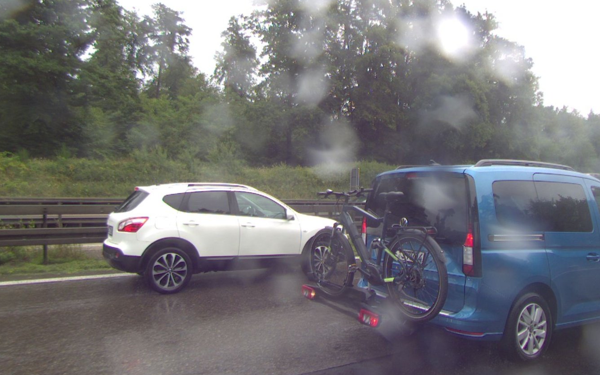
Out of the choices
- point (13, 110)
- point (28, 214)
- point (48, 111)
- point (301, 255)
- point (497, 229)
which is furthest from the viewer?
point (48, 111)

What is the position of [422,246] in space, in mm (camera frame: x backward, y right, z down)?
(-3520, 989, 453)

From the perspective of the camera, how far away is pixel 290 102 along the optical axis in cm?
5079

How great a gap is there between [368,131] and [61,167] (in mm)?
41808

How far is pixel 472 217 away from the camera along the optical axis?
12.0 ft

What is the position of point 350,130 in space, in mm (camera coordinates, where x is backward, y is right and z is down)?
(-53347, 6079, -6596)

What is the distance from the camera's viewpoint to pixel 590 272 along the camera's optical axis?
435 centimetres

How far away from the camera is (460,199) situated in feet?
12.1

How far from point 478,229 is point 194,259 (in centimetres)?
433

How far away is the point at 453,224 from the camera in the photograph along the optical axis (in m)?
3.55

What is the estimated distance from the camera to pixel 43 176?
32.0m

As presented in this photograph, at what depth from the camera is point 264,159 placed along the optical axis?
51.3 metres

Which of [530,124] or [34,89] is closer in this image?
[34,89]

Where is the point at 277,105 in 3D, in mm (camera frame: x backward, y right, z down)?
(-48116, -2448, -8582)

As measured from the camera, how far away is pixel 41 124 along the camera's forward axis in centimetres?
3761

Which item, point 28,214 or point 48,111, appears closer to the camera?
point 28,214

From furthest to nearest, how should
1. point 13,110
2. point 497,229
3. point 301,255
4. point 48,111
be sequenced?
point 48,111 > point 13,110 > point 301,255 > point 497,229

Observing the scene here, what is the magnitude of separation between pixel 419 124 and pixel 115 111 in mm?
40932

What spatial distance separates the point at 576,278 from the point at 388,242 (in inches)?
87.7

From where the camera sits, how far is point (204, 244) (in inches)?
267

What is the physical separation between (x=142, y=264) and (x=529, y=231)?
497cm

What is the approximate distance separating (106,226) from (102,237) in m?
0.16

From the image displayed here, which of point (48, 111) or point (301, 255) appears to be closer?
point (301, 255)
